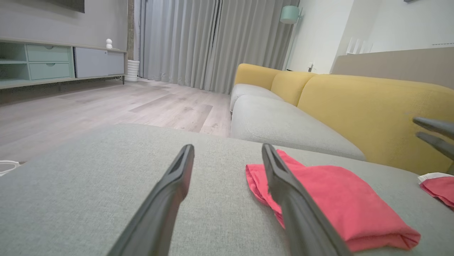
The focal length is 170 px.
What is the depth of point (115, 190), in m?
0.244
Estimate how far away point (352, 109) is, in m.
0.929
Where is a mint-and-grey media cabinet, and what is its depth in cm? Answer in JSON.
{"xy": [53, 62], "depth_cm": 152.4}
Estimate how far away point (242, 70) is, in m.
2.790
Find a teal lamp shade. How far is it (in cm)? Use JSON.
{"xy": [289, 14], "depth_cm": 269.7}
